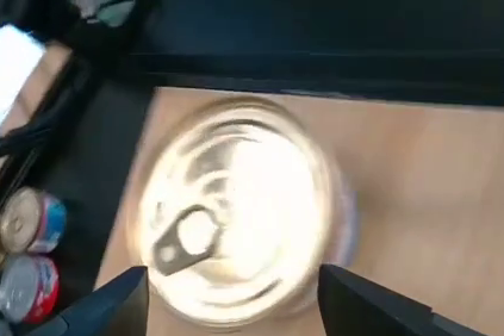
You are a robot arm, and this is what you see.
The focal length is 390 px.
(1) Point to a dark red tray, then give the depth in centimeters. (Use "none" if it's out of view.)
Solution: none
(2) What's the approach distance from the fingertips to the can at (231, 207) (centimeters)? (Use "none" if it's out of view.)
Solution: 3.8 centimetres
